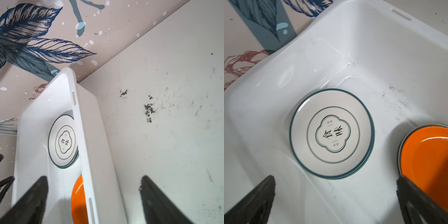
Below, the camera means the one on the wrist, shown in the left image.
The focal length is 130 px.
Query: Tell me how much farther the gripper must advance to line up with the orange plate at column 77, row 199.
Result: 15.9 centimetres
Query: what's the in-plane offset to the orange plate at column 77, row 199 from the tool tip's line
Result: left 4.6 centimetres / down 30.0 centimetres
